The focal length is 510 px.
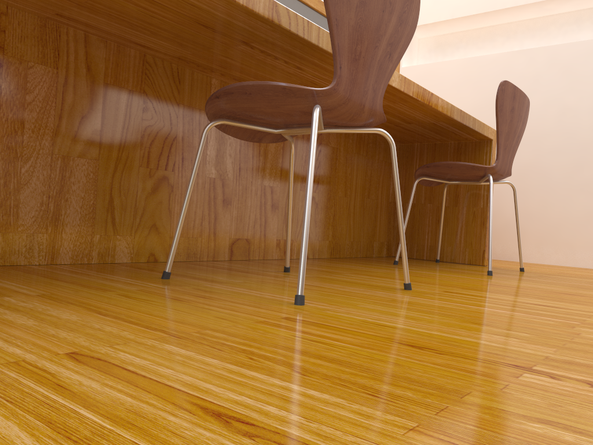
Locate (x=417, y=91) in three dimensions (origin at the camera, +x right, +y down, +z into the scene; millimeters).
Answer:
(387, -420, 1645)

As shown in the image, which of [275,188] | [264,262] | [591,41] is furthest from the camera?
[591,41]

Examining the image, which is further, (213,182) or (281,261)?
(281,261)

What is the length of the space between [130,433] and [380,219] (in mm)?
2169

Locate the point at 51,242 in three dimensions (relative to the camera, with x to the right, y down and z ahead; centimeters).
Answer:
(-57, 5, 120)

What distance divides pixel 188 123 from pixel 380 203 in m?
1.17

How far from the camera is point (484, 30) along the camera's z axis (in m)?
3.29

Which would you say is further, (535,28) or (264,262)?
(535,28)

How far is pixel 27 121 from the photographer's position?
1.14 m

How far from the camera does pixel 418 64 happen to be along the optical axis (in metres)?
3.56

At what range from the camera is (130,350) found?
0.51m

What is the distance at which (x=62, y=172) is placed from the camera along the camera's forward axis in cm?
121

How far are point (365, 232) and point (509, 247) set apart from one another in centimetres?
109

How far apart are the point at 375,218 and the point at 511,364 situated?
1845mm

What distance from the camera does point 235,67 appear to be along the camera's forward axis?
4.71 feet

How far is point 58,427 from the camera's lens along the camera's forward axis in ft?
1.05

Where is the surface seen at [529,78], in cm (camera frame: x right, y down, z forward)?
(132, -81, 290)

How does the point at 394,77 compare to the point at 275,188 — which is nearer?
the point at 394,77

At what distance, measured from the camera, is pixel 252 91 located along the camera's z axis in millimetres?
979

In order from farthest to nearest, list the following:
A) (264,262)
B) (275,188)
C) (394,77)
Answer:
(275,188), (264,262), (394,77)

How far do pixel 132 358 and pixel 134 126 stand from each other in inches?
39.1

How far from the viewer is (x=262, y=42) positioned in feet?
4.00

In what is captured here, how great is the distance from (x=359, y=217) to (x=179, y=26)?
51.7 inches
